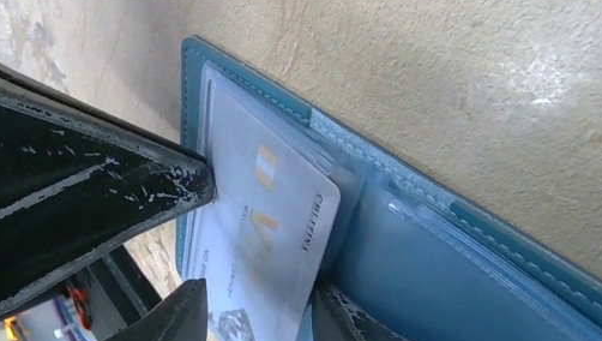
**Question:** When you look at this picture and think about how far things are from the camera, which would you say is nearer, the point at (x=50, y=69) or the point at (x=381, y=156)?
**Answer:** the point at (x=381, y=156)

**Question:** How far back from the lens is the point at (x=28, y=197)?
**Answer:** 13.2 cm

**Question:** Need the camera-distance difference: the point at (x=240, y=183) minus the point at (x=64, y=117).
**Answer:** 2.3 cm

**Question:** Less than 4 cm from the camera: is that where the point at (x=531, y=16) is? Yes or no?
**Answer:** no

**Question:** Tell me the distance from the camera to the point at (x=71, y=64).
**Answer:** 25.0 cm

